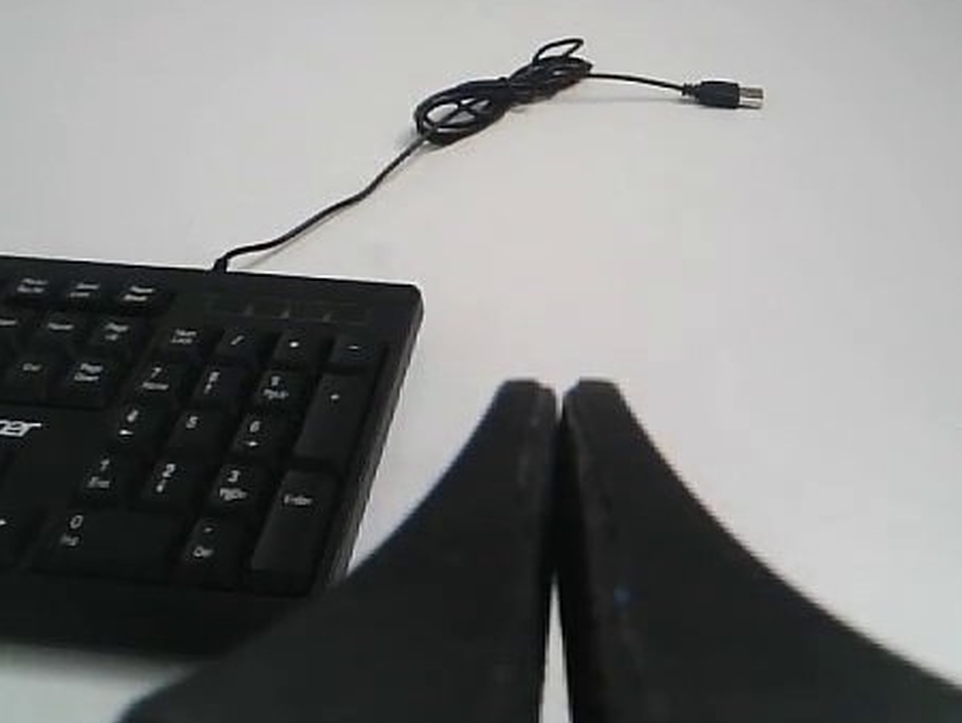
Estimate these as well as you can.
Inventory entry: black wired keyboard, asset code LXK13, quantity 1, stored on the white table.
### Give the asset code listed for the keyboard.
LXK13

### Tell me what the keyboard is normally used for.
typing on a computer

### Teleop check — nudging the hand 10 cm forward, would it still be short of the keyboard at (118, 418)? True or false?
True

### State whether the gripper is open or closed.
closed

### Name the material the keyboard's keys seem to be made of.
plastic

